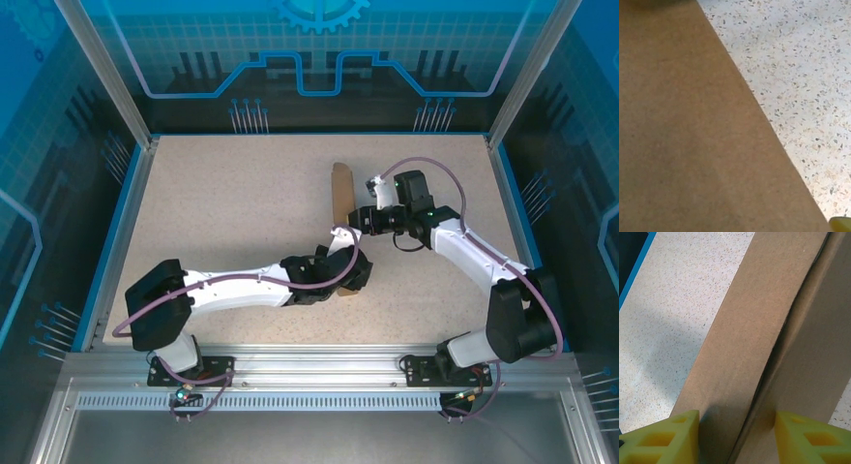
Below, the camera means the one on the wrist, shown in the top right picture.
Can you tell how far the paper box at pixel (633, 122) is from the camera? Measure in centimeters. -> 7.0 centimetres
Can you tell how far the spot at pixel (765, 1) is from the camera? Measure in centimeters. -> 29.4 centimetres
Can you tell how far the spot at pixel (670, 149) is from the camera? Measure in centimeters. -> 6.9 centimetres
